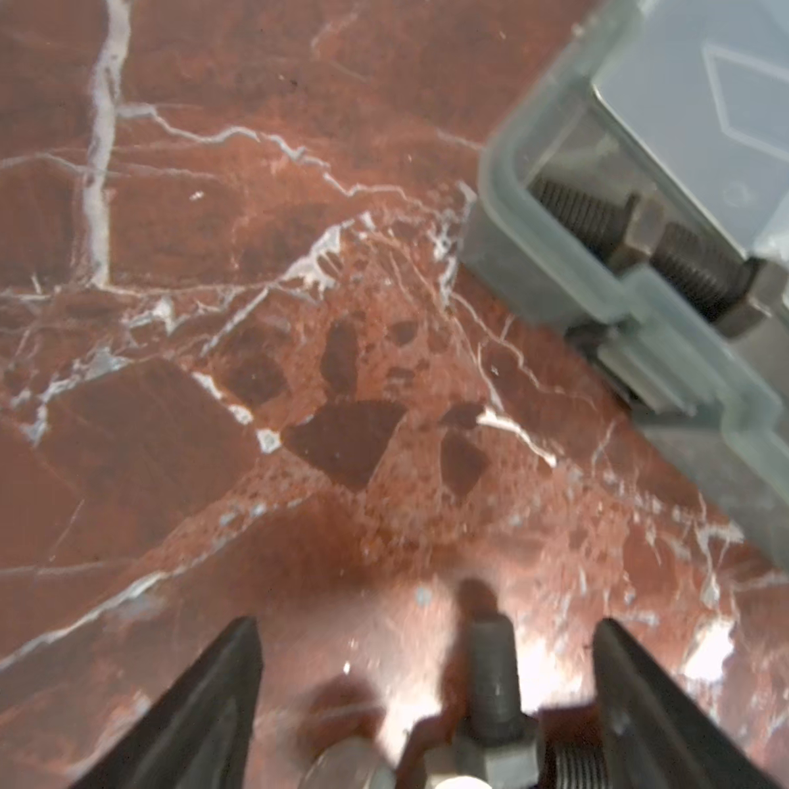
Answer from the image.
- Need depth of the dark screw at <492, 672> from the camera. [centimeters] Number only.
= 11.6
- Align with the dark screw at <492, 672>: left or right?
= right
- In the tool frame, what's the up/down move from the current aim to the dark screw at <492, 672> (centimeters)? Number only. Count down as positive.
= +2.5
